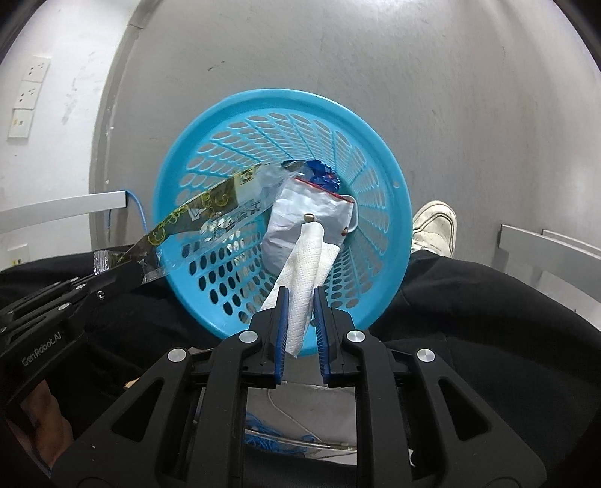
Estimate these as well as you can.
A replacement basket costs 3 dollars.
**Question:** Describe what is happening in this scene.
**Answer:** A black gripper is holding a folded piece of white material over an open basket that has some crumpled wrappers and a pouch-like item in it. The basket is on a smooth grey floor, with a person's dark clothing and a shoe visible nearby.

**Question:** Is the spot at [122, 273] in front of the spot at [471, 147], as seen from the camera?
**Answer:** Yes

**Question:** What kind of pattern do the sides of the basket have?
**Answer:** The sides are covered in rows of small openings, like a lattice.

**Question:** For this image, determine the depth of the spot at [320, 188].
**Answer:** Roughly 30.7 centimeters from the viewpoint.

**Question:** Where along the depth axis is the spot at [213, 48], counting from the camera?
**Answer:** 39.6 centimeters.

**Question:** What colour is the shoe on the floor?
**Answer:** The shoe is white or cream.

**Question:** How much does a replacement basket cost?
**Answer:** 3 dollars

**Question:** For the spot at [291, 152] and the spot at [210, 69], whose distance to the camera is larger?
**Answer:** The spot at [210, 69].

